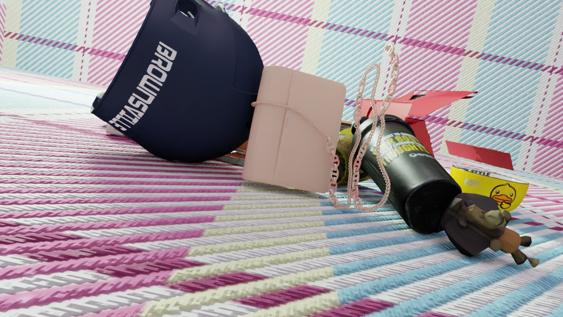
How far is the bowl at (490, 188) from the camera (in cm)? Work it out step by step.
Opposite edges: (449, 174), (525, 196)
True span parallel to the image plane ≈ 13.0 cm
Span in pixels = √((525 − 449)² + (196 − 174)²) = 79 px
Focal length ≈ 400 px
Depth = focal length × true span ÷ span in pixels = 400 × 13.0 ÷ 79 = 65.8 cm
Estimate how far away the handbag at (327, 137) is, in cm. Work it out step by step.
Opposite edges: (384, 46), (383, 205)
True span parallel to the image plane ≈ 19.3 cm
Span in pixels = √((384 − 383)² + (205 − 46)²) = 159 px
Depth = focal length × true span ÷ span in pixels = 400 × 19.3 ÷ 159 = 48.6 cm
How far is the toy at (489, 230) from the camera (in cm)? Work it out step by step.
Opposite edges: (440, 222), (531, 238)
True span parallel to the image plane ≈ 9.4 cm
Span in pixels = √((531 − 440)² + (238 − 222)²) = 92 px
Depth = focal length × true span ÷ span in pixels = 400 × 9.4 ÷ 92 = 40.9 cm
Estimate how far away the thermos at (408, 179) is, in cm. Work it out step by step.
Opposite edges: (361, 118), (442, 217)
True span parallel to the image plane ≈ 17.2 cm
Span in pixels = √((442 − 361)² + (217 − 118)²) = 128 px
Depth = focal length × true span ÷ span in pixels = 400 × 17.2 ÷ 128 = 53.8 cm
